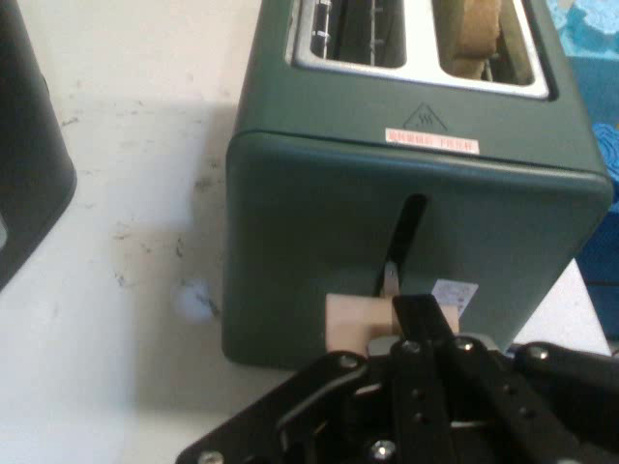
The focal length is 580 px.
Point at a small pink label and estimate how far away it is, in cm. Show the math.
Location: (394, 135)
Edges: (386, 135), (479, 147)
Span in the image = √((479 - 386)² + (147 - 135)²) = 94 px
Physical span ≈ 3.0 cm
Depth = focal length · physical span / span in the image = 580 · 3.0 / 94 = 18.5 cm
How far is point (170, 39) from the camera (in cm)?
46.8
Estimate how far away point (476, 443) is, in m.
0.111
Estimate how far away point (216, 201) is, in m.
0.367
